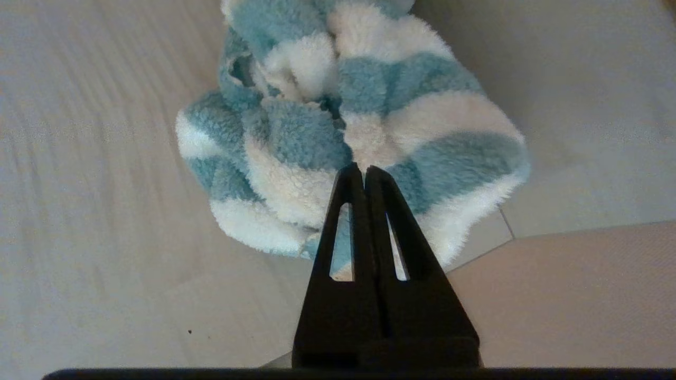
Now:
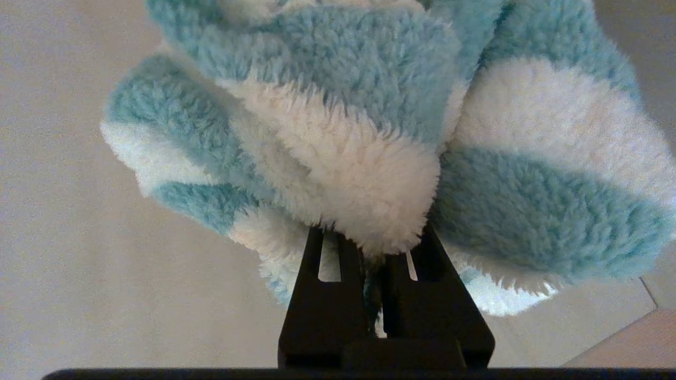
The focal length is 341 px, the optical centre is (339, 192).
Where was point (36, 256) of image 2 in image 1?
[62, 187]
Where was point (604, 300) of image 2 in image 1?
[481, 232]
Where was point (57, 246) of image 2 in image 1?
[78, 181]
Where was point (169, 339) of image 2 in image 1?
[162, 248]
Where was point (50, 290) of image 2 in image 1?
[74, 212]
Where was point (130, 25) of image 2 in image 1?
[132, 16]
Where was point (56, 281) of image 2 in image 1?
[78, 206]
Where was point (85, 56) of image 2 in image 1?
[97, 39]
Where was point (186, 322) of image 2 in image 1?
[175, 237]
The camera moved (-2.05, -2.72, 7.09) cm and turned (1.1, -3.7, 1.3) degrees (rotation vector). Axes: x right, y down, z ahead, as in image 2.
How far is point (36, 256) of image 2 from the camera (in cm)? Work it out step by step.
Same point in image 1: (62, 187)
Lens distortion: small
Without the rotation = (62, 187) rotated by (-1.1, 3.7, -1.3) degrees = (97, 199)
Disparity in x = 97 - 36 = 61 px
Pixels from centre = 97 - 339 = -242 px
Depth = (focal length * move right - pixels from centre * move ahead) / disparity = (341 * (-2.05) - (-242) * 7.09) / 61 = (-699.05 - (-1715.78)) / 61 = 1016.73 / 61 = 16.7 cm
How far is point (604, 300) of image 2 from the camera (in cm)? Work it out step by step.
Same point in image 1: (481, 232)
Lens distortion: small
Without the rotation = (481, 232) rotated by (-1.1, 3.7, -1.3) degrees = (509, 236)
Disparity in x = 509 - 604 = -95 px
Pixels from centre = 509 - 339 = 170 px
Depth = (focal length * move right - pixels from centre * move ahead) / disparity = (341 * (-2.05) - 170 * 7.09) / (-95) = (-699.05 - 1205.3) / (-95) = -1904.35 / (-95) = 20.0 cm
